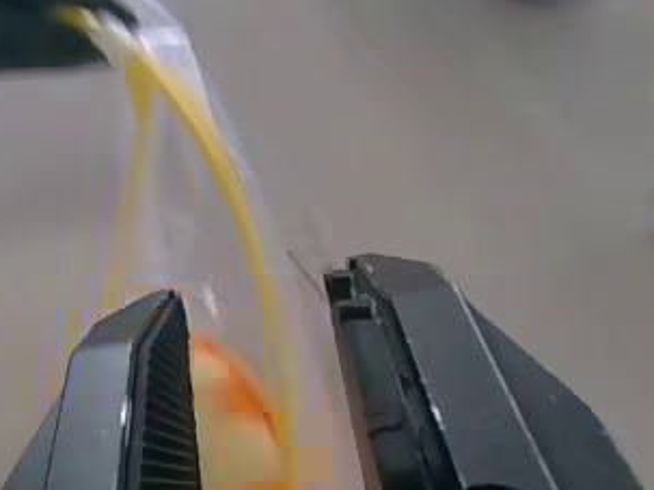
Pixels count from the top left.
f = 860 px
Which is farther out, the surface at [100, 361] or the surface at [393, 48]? the surface at [393, 48]
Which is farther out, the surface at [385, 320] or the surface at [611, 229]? the surface at [611, 229]
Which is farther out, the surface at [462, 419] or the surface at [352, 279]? the surface at [352, 279]
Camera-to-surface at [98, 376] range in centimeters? 8 cm
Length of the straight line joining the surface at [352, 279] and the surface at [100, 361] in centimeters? 3 cm
